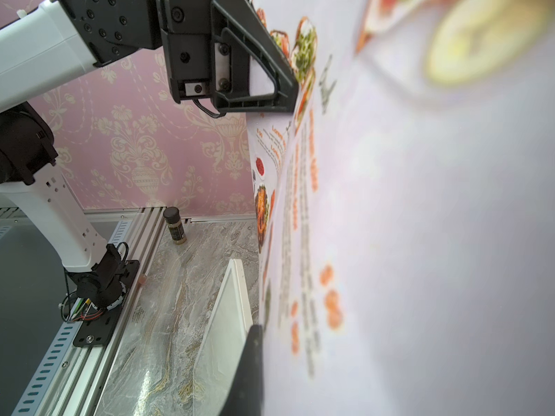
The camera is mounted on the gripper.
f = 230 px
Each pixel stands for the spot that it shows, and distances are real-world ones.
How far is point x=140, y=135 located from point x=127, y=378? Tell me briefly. Straight-line distance, point x=140, y=135 to point x=127, y=378: 54.2 cm.
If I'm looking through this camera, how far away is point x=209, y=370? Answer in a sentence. Point x=209, y=370 is at a depth of 33.1 cm.
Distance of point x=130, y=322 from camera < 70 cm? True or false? true
